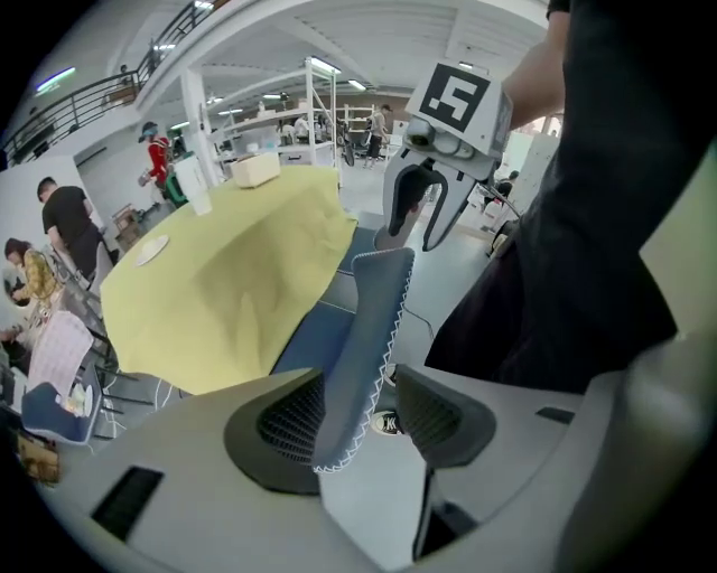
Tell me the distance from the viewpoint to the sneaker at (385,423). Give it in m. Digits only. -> 0.674
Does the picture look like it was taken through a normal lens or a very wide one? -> It looks like a very wide fisheye lens, with curved lines and dark corners.
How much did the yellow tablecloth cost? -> Can't tell from the photo.
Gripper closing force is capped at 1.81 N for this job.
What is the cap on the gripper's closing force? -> The closing force is capped at 1.81 N.
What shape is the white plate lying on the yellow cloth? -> Round.
